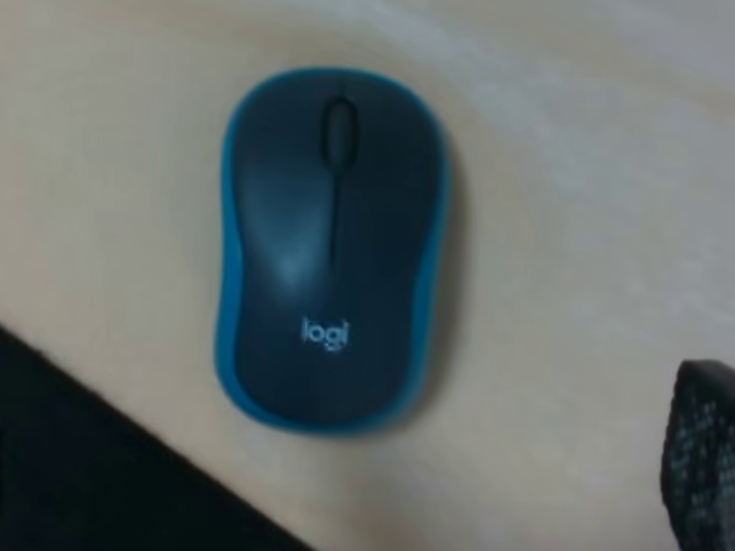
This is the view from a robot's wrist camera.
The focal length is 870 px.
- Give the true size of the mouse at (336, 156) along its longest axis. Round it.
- 9 centimeters
